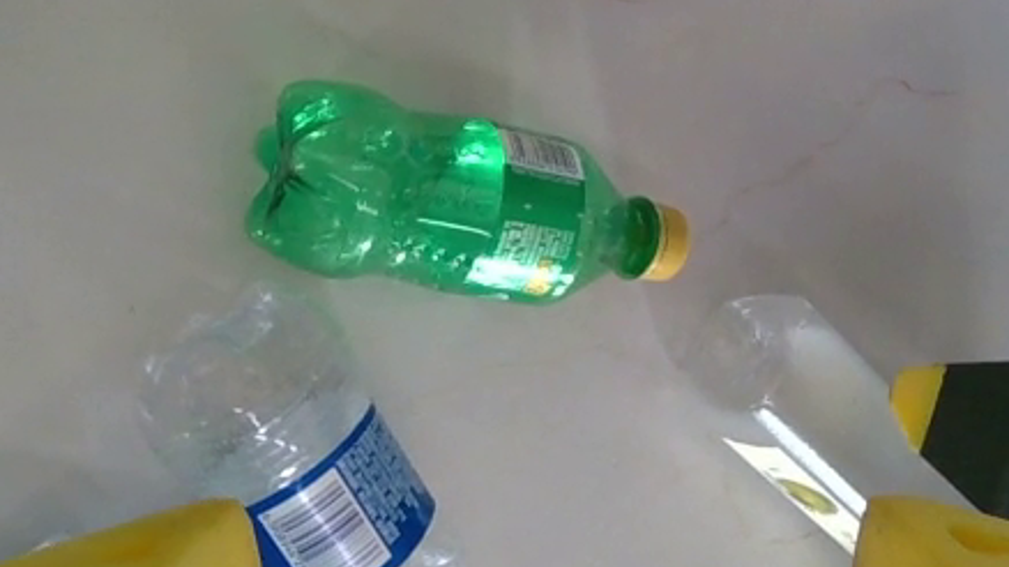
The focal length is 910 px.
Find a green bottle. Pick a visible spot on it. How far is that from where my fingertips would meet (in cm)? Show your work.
Where the fingertips would meet: at (555, 545), depth ≈ 9.4 cm
Green bottle: at (436, 210), depth ≈ 28.4 cm
Ahead = object depth - fingertip depth = 28.4 - 9.4 = 19.0 cm
Right of the fingertips ≈ -3.4 cm
Down from the fingertips ≈ -3.4 cm
Total distance = sqrt(ahead^2 + right^2 + down^2) = sqrt(19.0^2 + (-3.4)^2 + (-3.4)^2) = 19.6 cm
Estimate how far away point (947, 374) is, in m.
0.334
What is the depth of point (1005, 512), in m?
0.306
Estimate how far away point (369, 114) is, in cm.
28.0
